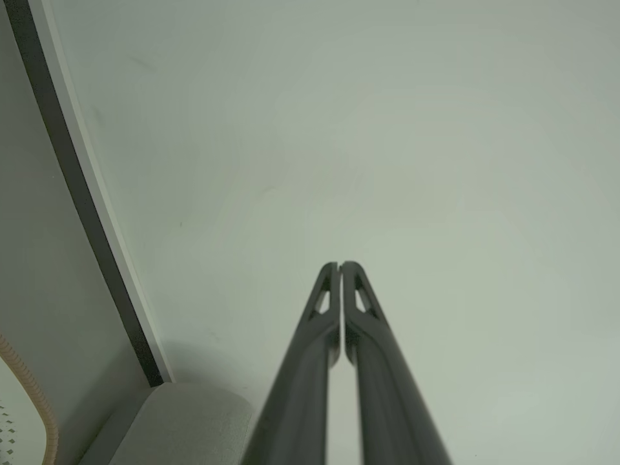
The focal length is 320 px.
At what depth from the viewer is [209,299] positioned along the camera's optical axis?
719 mm

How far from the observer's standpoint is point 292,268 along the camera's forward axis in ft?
2.181

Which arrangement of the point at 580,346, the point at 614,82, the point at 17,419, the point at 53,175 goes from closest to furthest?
the point at 17,419 → the point at 614,82 → the point at 53,175 → the point at 580,346

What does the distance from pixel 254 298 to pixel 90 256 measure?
0.346 meters

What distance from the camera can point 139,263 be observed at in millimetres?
692

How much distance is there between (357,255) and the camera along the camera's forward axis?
2.073 ft

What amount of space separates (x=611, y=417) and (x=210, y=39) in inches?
53.14

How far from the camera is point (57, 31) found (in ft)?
1.662

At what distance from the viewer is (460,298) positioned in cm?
66.5

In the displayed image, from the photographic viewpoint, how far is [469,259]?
2.043ft

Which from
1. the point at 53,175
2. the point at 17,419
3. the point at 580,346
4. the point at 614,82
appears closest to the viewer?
the point at 17,419

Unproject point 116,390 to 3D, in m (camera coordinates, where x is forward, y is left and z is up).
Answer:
(0.731, 0.448, -0.366)

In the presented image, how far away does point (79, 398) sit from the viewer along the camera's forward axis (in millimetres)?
623

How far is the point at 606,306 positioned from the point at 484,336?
0.276 metres

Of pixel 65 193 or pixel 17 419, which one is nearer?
pixel 17 419

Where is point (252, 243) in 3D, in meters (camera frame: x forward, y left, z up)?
(0.646, 0.115, -0.022)

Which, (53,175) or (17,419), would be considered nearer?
(17,419)

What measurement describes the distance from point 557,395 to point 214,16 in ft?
3.783

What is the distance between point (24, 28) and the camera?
0.500 metres

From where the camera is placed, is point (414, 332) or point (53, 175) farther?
point (414, 332)

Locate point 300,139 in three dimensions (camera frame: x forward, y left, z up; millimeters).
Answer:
(547, 15, 159)

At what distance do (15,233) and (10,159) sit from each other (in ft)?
0.377

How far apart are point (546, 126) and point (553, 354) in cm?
56.2
